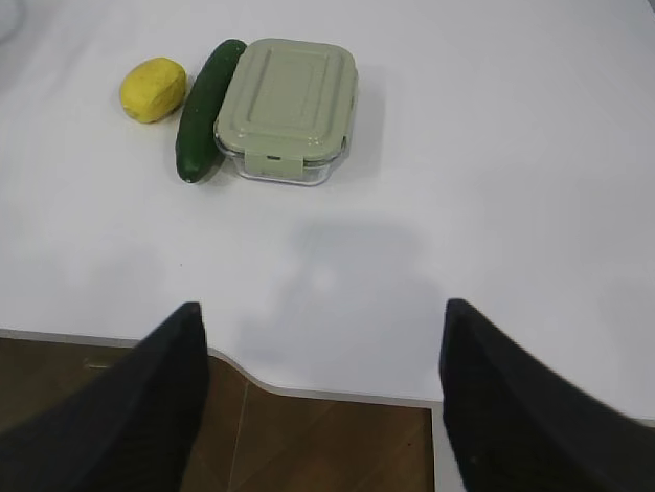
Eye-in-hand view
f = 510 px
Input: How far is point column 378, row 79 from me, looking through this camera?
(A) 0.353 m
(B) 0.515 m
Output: B
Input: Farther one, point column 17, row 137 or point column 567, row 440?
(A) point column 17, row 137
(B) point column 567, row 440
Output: A
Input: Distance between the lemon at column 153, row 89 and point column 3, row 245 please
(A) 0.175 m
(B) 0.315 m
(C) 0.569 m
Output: A
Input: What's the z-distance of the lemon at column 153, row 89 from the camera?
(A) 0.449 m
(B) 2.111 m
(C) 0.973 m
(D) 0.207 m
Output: A
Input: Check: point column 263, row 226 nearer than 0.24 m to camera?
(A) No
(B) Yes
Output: A
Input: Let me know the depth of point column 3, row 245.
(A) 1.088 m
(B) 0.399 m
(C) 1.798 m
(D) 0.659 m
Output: B
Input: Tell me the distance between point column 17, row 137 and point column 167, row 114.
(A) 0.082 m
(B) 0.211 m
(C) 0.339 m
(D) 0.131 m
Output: D
